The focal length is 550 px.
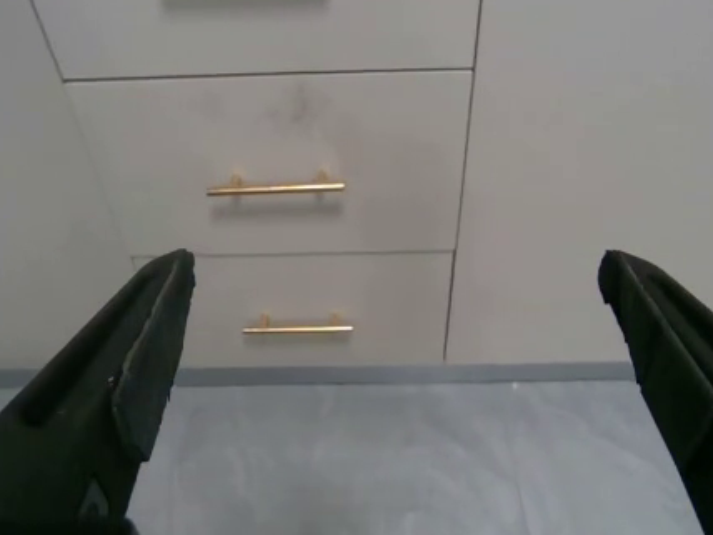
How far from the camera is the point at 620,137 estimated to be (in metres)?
0.589

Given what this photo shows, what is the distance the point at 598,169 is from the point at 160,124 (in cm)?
48.4

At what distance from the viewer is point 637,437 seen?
79.6 cm

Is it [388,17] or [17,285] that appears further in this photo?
[17,285]

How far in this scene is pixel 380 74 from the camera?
54.4cm

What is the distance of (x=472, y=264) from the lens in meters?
0.715

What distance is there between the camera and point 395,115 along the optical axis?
0.574 meters

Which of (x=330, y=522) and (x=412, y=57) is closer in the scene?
(x=412, y=57)

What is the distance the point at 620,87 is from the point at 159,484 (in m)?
0.756

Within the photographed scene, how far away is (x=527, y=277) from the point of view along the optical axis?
730mm

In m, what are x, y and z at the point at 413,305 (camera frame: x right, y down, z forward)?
(0.080, 0.055, 0.770)

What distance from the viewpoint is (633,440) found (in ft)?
2.602

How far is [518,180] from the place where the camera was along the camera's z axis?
2.059 ft

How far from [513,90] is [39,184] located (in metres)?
0.541

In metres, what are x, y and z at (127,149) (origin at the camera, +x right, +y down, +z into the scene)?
(-0.252, -0.130, 0.601)

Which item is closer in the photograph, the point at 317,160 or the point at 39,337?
the point at 317,160

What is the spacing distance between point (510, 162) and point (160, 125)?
1.255 ft

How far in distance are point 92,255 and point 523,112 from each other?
55.7 cm

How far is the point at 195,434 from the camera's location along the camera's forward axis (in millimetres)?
811

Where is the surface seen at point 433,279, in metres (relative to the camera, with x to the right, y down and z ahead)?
(0.104, 0.016, 0.734)

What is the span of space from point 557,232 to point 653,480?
1.258ft
